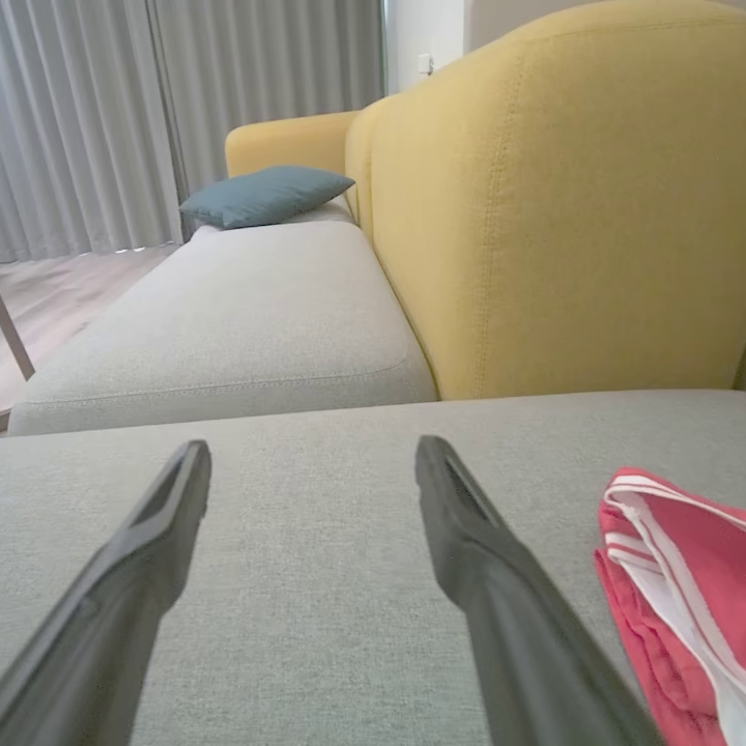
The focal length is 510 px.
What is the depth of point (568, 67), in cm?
42.6
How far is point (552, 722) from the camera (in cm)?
5.9
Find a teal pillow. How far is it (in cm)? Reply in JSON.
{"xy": [252, 200], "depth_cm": 161.3}
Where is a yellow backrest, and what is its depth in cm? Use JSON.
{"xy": [575, 172], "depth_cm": 44.9}
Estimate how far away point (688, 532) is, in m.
0.22
